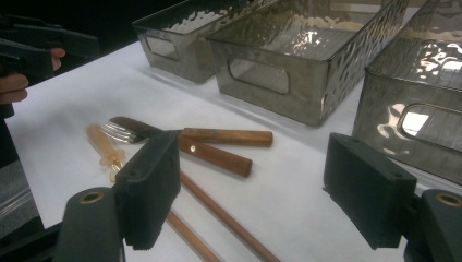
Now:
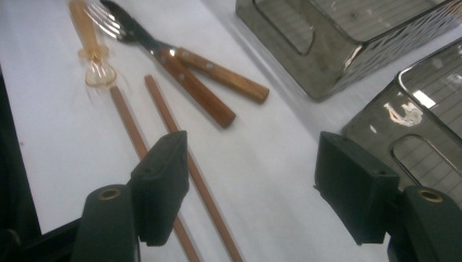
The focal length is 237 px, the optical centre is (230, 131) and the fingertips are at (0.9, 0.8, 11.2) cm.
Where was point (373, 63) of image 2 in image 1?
[346, 80]
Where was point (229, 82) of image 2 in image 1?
[235, 138]
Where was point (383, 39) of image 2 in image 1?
[341, 55]
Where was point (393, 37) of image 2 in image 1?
[349, 52]
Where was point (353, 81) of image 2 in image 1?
[339, 100]
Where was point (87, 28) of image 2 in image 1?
[104, 141]
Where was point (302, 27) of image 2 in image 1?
[277, 74]
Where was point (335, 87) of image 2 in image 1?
[325, 108]
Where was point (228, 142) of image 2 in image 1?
[254, 187]
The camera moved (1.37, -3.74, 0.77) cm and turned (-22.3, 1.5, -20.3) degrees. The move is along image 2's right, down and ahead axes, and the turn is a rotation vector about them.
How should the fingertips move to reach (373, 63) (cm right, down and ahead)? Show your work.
Match in image 1: (346, 80)
Lens distortion: small
With the camera's turn undone = (346, 80) rotated by (22.3, -1.5, 20.3) degrees = (383, 25)
Disparity in y = 25 - 63 = -38 px
Pixels from centre = 25 - 131 = -106 px
Depth = (focal length * move down - pixels from centre * move ahead) / disparity = (237 * (-3.74) - (-106) * 0.77) / (-38) = (-886.38 - (-81.62)) / (-38) = -804.76 / (-38) = 21.2 cm
Right of the camera = (x - centre x) * depth / focal length = (373 - 230) * 21.2 / 237 = 12.8 cm
Down from the camera = (y - centre y) * depth / focal length = (63 - 131) * 21.2 / 237 = -6.1 cm
From the fingertips = (right, down, depth) - fingertips = (12.8, -6.1, 21.2) - (0.9, 0.8, 11.2) = (11.9, -6.9, 10.0) cm
Between the fingers? no
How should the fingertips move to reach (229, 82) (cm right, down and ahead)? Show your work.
Match in image 1: (235, 138)
Lens distortion: small
With the camera's turn undone = (235, 138) rotated by (22.3, -1.5, 20.3) degrees = (243, 44)
Disparity in y = 44 - 82 = -38 px
Pixels from centre = 44 - 131 = -87 px
Depth = (focal length * move down - pixels from centre * move ahead) / disparity = (237 * (-3.74) - (-87) * 0.77) / (-38) = (-886.38 - (-66.99)) / (-38) = -819.39 / (-38) = 21.6 cm
Right of the camera = (x - centre x) * depth / focal length = (229 - 230) * 21.6 / 237 = -0.1 cm
Down from the camera = (y - centre y) * depth / focal length = (82 - 131) * 21.6 / 237 = -4.5 cm
From the fingertips = (right, down, depth) - fingertips = (-0.1, -4.5, 21.6) - (0.9, 0.8, 11.2) = (-1.0, -5.3, 10.4) cm
Between the fingers? no
